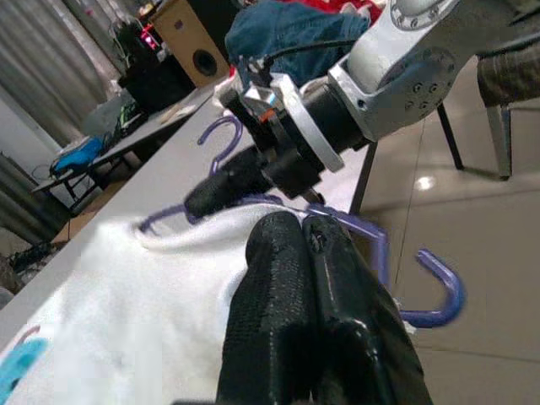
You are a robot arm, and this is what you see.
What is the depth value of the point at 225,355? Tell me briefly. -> 60 mm from the camera.
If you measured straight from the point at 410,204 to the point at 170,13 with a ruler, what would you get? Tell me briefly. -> 1092 mm or so.
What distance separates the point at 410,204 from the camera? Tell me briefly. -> Around 1163 mm.
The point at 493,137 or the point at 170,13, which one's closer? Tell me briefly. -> The point at 493,137, I think.
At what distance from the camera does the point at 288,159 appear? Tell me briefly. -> Depth: 219 mm.
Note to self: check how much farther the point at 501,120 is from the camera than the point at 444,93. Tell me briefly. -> Roughly 758 mm.
